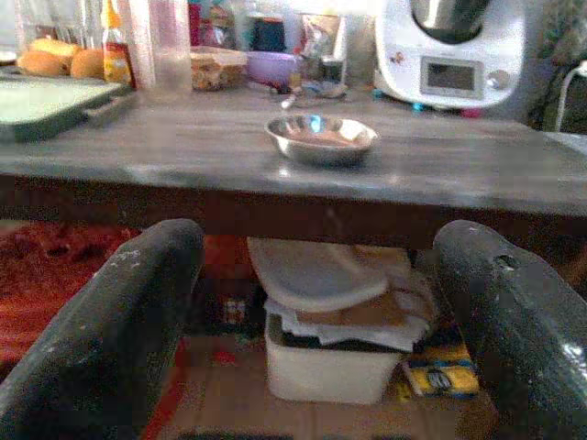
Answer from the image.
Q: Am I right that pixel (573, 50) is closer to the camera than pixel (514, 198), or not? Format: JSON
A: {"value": false}
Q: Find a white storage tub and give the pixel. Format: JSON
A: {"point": [335, 366]}
